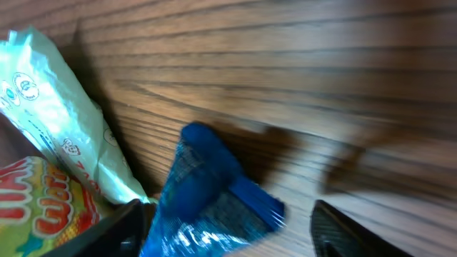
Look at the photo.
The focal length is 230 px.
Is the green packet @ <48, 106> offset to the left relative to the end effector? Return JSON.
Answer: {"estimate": true}
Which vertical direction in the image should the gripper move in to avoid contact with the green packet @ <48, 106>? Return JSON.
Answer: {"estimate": "down"}
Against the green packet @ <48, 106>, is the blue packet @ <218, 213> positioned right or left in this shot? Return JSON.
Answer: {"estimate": "right"}
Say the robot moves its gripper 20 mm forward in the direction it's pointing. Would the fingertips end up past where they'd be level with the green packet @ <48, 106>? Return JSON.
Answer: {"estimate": false}
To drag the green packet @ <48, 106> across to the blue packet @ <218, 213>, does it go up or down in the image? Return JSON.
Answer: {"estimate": "down"}
